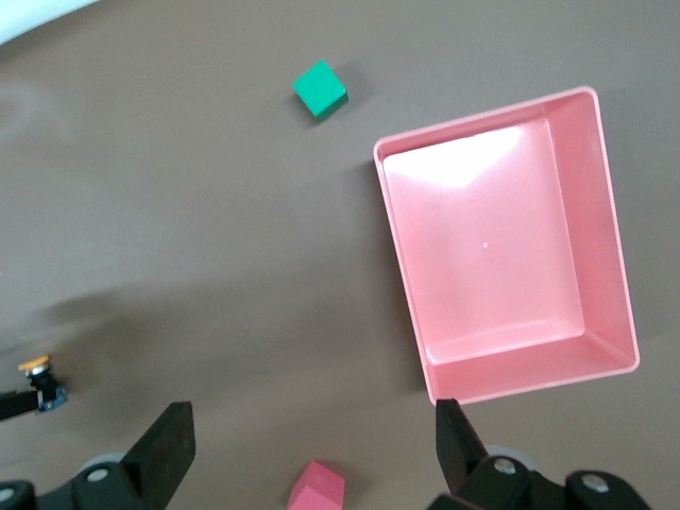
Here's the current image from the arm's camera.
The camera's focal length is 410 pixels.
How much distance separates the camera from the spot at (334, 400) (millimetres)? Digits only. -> 609
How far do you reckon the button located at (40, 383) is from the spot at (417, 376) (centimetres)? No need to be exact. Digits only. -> 55
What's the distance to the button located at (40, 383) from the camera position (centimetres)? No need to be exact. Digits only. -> 60
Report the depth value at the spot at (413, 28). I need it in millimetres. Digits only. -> 524
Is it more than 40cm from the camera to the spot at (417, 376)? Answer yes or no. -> Yes.
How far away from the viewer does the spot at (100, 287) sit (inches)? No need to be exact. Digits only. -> 24
